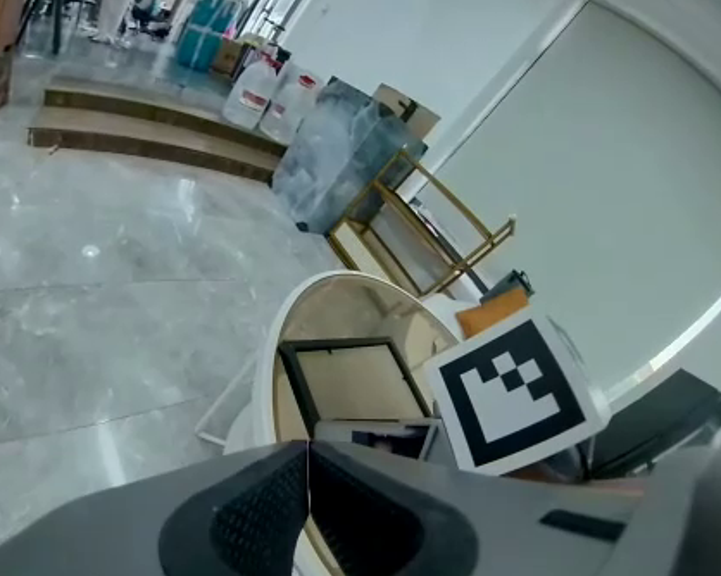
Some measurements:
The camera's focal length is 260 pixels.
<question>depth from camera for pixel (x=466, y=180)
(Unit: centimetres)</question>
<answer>Roughly 169 centimetres from the viewpoint.</answer>
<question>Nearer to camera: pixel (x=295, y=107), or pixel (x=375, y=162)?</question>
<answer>Going with pixel (x=375, y=162).</answer>
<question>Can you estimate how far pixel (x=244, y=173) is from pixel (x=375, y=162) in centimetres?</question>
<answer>About 83 centimetres, straight-line.</answer>
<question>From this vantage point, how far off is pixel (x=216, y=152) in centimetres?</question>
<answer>That's 132 centimetres.</answer>
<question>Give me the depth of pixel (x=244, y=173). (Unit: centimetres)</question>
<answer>151 centimetres.</answer>
